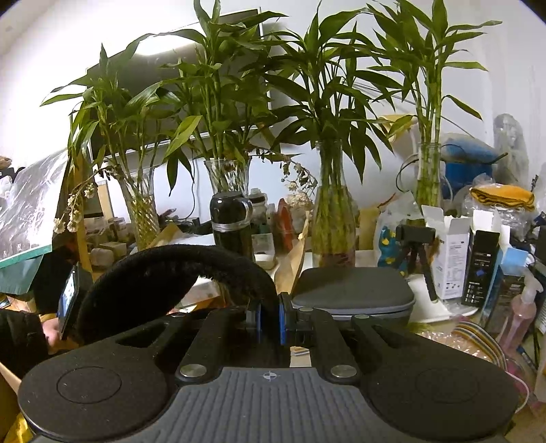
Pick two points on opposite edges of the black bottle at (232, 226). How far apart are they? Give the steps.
Physical span ≈ 6.2 cm
Edges: (212, 227), (250, 226)
Span in the image = √((250 - 212)² + (227 - 226)²) = 38 px
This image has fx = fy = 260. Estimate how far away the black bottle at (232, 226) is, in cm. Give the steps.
Distance = focal length · physical span / span in the image = 260 · 6.2 / 38 = 42.4 cm
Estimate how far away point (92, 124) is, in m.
0.456
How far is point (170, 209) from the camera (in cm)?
115.2
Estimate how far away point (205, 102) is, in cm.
44.4
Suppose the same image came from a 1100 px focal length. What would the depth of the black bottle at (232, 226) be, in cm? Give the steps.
Distance = focal length · physical span / span in the image = 1100 · 6.2 / 38 = 179.5 cm
